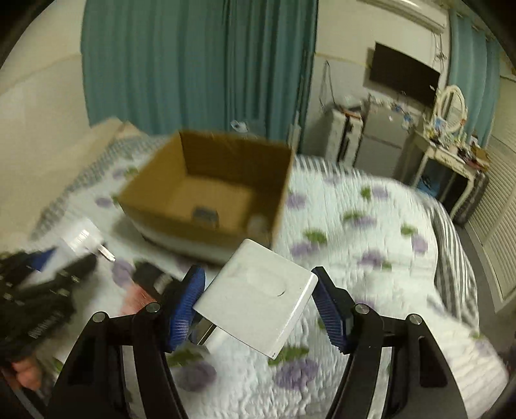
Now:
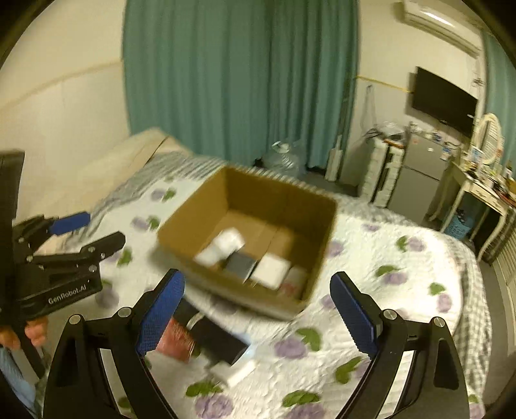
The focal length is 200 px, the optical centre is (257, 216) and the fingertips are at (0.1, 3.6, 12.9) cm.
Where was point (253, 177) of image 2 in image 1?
[207, 137]
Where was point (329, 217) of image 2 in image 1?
[286, 166]
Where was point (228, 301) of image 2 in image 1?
[194, 259]
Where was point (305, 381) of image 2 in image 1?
[289, 336]
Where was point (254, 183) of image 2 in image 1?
[209, 144]
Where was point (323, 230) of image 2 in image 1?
[281, 180]
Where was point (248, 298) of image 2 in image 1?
[214, 248]
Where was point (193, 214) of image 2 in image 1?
[153, 176]
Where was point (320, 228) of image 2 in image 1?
[278, 180]
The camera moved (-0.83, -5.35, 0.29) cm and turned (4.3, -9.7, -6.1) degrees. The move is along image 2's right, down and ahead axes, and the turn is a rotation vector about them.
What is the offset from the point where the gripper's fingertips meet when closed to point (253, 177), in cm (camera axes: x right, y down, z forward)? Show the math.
In image 1: (207, 137)
Lens distortion: too large to triangulate
Depth ~ 35.2 cm
Right of the camera ~ -0.8 cm
Down from the camera ~ -7.1 cm
Offset = (right, down, depth) - fingertips = (-0.8, -7.1, 35.2) - (0.1, 3.6, 12.9) = (-0.9, -10.7, 22.3) cm
Is that point where the fingertips would close? no
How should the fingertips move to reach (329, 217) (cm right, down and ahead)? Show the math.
In image 1: (286, 166)
Lens distortion: small
Without the rotation = (286, 166) rotated by (-4.3, 9.7, 6.1) degrees = (326, 185)
Shift in y = 185 - 217 = -32 px
Pixels from centre = 185 - 216 = -31 px
Depth = (focal length * move down - pixels from centre * move ahead) / shift = (200 * (-5.35) - (-31) * 0.29) / (-32) = (-1070 - (-8.99)) / (-32) = -1061.01 / (-32) = 33.2 cm
Right of the camera ~ 12.5 cm
Down from the camera ~ 0.2 cm
Offset = (right, down, depth) - fingertips = (12.5, 0.2, 33.2) - (0.1, 3.6, 12.9) = (12.4, -3.4, 20.3) cm
Is that point where the fingertips would close? no
